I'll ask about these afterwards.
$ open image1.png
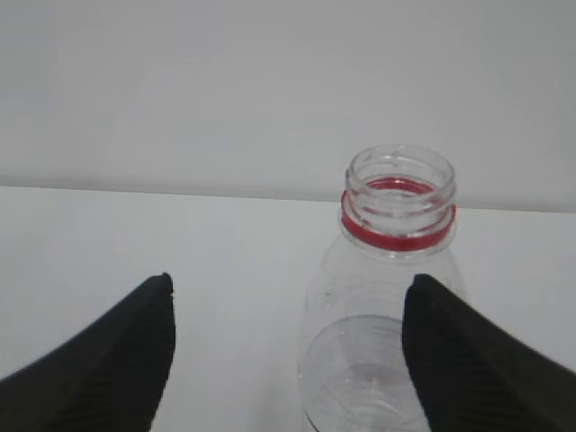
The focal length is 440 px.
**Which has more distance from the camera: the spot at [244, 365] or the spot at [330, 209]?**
spot at [330, 209]

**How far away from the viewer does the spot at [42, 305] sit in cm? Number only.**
36.3

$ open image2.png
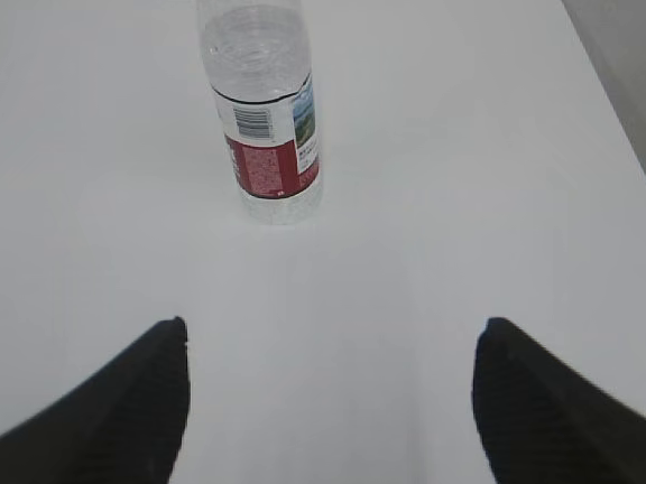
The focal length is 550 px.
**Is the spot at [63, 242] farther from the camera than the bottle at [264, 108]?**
Yes.

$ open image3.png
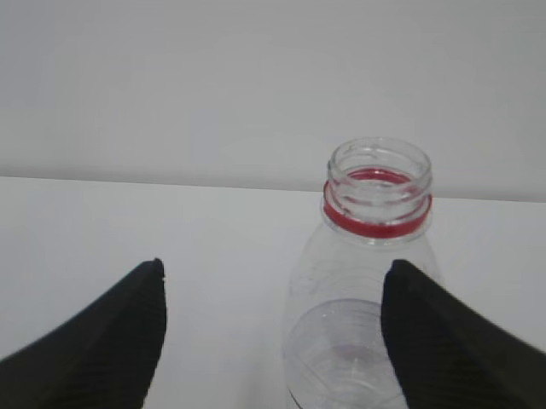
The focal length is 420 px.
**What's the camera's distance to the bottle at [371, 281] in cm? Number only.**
12.4

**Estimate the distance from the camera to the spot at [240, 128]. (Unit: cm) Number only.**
44.8

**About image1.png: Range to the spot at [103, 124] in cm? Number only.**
46.2

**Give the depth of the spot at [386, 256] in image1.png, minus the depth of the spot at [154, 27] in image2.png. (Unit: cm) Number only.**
-46.1

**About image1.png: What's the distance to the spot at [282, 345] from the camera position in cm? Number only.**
32.3

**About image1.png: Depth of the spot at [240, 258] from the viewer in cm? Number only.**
39.7

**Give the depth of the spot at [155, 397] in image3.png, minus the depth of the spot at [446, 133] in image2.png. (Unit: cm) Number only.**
-19.0

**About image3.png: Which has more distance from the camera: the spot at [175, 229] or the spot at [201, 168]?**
spot at [201, 168]

